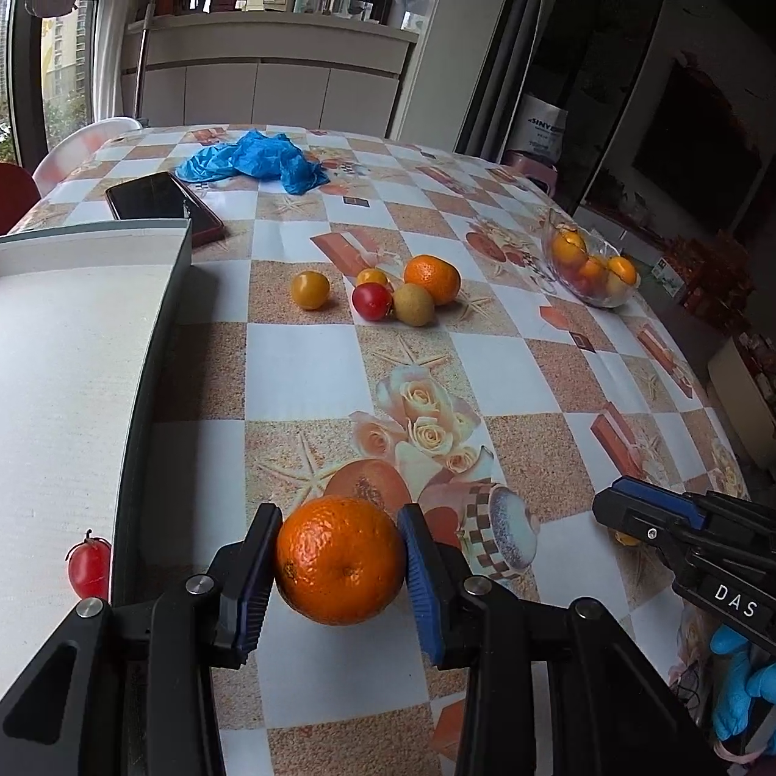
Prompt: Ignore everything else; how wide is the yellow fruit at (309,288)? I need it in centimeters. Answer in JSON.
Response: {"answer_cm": 2.4}

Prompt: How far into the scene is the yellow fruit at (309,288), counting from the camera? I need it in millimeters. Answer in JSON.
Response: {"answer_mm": 208}

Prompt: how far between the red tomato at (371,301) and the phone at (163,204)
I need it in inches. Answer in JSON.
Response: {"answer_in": 8.4}

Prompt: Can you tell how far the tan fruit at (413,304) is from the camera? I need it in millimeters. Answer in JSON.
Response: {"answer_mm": 212}

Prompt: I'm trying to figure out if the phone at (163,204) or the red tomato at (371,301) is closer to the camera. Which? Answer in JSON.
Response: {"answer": "red tomato"}

